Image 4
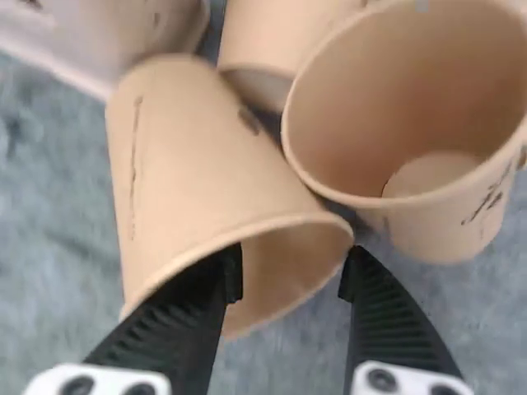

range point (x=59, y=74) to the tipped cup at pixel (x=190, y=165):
106 millimeters.
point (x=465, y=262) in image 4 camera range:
189 millimeters.
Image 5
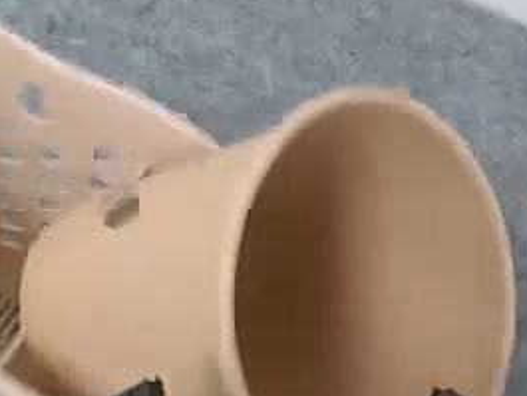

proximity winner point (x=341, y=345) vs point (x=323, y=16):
Point (x=341, y=345).
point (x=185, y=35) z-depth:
429 millimeters.
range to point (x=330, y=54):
438 millimeters.
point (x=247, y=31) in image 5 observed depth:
436 millimeters.
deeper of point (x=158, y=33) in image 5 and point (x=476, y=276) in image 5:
Point (x=158, y=33) in image 5.
